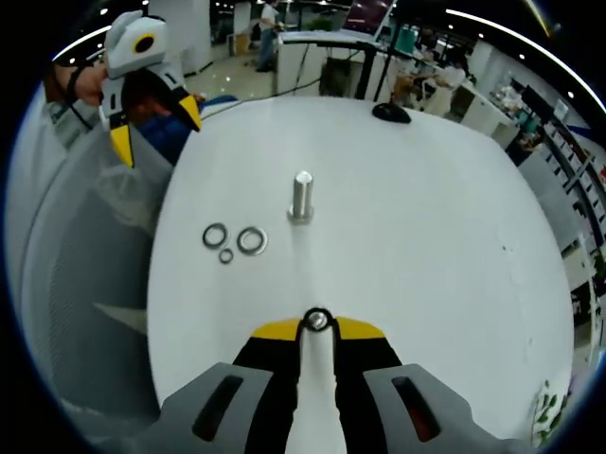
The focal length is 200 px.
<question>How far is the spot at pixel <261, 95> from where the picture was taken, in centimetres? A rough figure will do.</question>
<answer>Roughly 205 cm.</answer>
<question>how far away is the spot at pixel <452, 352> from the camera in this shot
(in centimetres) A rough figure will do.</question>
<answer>About 17 cm.</answer>
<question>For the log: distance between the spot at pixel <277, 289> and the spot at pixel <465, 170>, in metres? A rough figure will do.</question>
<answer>Around 0.48 m, point to point.</answer>
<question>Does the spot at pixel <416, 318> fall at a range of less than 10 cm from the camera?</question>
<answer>Nope.</answer>
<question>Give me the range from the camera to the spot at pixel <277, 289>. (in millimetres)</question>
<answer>I'd say 201 mm.</answer>
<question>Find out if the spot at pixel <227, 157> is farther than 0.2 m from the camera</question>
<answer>Yep.</answer>
